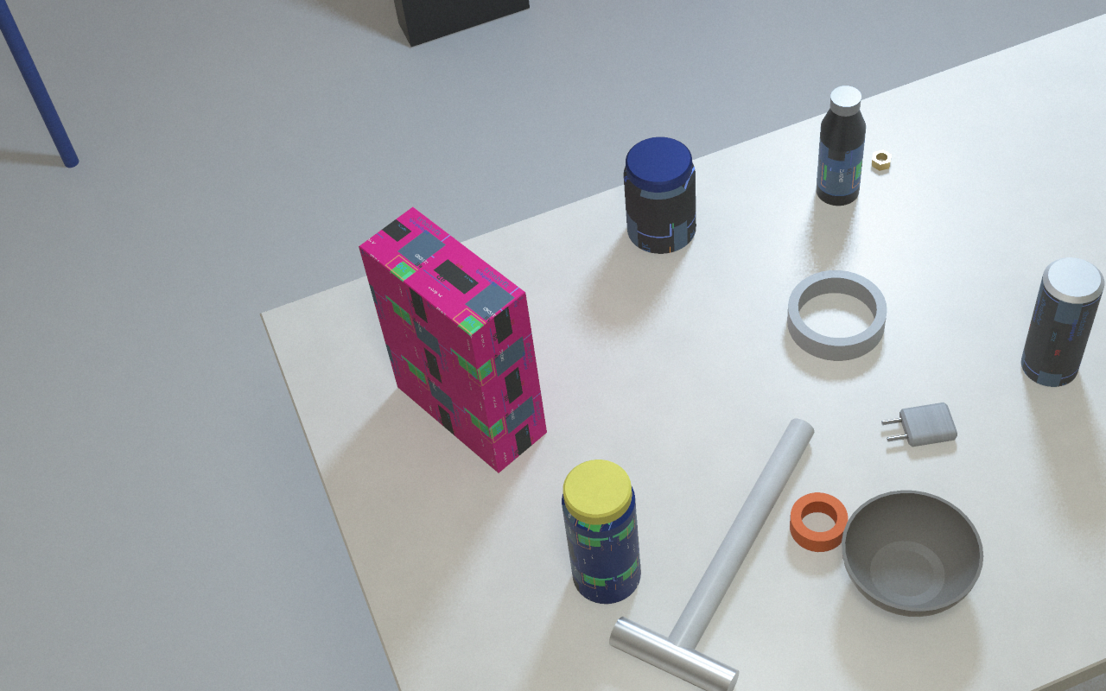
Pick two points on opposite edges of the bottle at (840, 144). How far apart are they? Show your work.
Physical size ≈ 4.5 cm
Edges: (819, 143), (864, 147)
Size in the image = √((864 - 819)² + (147 - 143)²) = 45 px
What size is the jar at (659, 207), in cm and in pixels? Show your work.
Physical size ≈ 12.1 cm
Edges: (658, 136), (661, 253)
Size in the image = √((661 - 658)² + (253 - 136)²) = 117 px
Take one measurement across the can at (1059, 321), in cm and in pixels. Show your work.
Physical size ≈ 5.2 cm
Edges: (1033, 314), (1090, 330)
Size in the image = √((1090 - 1033)² + (330 - 314)²) = 59 px
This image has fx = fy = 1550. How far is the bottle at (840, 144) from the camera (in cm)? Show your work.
Depth = focal length × physical size / size in the image = 1550 × 4.5 / 45 = 155.0 cm
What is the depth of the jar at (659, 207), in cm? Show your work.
Depth = focal length × physical size / size in the image = 1550 × 12.1 / 117 = 160.3 cm
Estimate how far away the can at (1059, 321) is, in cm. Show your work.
Depth = focal length × physical size / size in the image = 1550 × 5.2 / 59 = 136.6 cm
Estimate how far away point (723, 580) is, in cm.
134.2
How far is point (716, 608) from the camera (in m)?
1.34
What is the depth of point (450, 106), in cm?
291.7
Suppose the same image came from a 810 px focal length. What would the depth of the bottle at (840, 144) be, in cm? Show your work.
Depth = focal length × physical size / size in the image = 810 × 4.5 / 45 = 81.0 cm
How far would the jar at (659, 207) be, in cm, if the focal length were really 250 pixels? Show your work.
Depth = focal length × physical size / size in the image = 250 × 12.1 / 117 = 25.9 cm
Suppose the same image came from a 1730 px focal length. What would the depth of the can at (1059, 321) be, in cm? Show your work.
Depth = focal length × physical size / size in the image = 1730 × 5.2 / 59 = 152.5 cm
